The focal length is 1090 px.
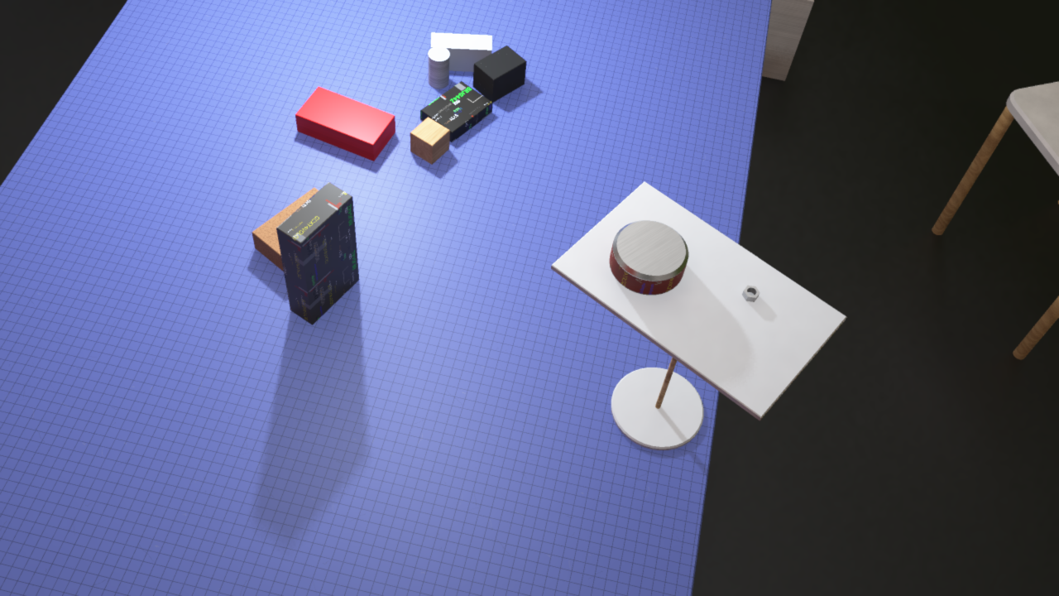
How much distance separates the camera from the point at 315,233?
1.339 metres

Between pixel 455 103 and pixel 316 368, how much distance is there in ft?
1.666

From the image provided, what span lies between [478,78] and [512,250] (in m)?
0.327

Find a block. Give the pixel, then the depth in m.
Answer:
(429, 141), 1.621 m

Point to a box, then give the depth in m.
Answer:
(499, 74), 1.704 m

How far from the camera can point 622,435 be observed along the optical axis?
140.7 centimetres

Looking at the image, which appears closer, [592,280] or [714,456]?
[592,280]

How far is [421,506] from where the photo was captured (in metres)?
1.328

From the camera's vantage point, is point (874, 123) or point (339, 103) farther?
point (874, 123)

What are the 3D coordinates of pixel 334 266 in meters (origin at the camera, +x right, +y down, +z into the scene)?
(-0.256, -0.041, 1.431)

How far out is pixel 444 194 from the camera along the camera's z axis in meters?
1.618

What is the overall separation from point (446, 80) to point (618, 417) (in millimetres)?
649

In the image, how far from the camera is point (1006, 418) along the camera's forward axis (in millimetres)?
2430

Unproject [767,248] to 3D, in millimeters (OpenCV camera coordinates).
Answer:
(582, -120, 2659)

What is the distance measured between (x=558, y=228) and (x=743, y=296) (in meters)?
0.443

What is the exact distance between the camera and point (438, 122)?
5.483 feet

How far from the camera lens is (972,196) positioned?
2.816 metres

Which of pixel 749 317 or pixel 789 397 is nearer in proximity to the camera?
pixel 749 317

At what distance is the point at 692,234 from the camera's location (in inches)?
49.69
